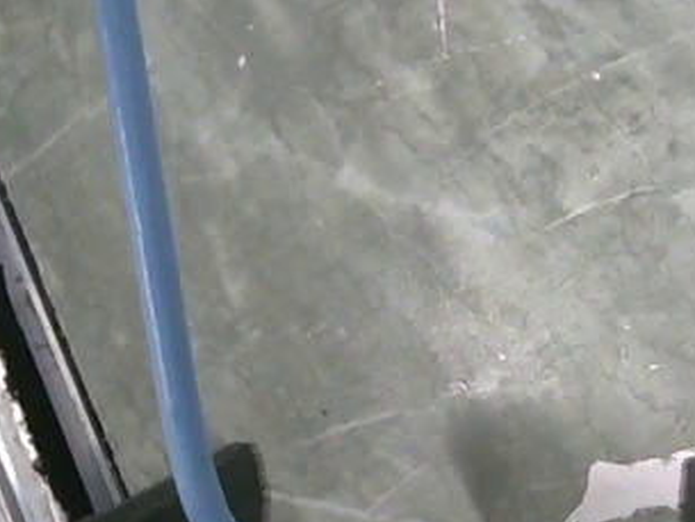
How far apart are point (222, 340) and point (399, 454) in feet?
0.17

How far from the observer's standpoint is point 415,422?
0.607 ft

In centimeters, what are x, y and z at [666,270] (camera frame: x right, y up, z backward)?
(5.8, -0.1, -15.8)

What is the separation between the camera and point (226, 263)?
216 millimetres

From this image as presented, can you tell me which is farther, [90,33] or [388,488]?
[90,33]

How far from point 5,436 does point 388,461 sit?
119mm

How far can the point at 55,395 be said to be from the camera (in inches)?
9.98

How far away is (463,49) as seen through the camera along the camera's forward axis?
18.4 centimetres

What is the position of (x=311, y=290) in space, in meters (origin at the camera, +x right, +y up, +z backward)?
(-0.007, -0.007, -0.202)

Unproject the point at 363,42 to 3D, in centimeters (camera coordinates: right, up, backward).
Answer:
(0.4, 4.6, -19.8)

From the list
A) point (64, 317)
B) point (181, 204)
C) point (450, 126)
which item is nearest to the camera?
point (450, 126)

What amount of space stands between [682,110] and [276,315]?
0.323ft

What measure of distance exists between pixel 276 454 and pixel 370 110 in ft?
0.26

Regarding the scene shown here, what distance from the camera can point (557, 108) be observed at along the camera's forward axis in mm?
172

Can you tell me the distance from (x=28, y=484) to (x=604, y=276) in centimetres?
16.6

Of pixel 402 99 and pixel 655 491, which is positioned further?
pixel 402 99

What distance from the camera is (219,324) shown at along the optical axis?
0.708 feet

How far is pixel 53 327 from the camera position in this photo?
251 mm

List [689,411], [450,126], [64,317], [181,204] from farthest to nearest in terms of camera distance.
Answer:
1. [64,317]
2. [181,204]
3. [450,126]
4. [689,411]

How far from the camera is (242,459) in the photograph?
0.14 m

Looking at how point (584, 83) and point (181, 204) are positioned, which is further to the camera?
point (181, 204)

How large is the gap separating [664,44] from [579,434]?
74 millimetres

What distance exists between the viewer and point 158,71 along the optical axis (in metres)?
0.23
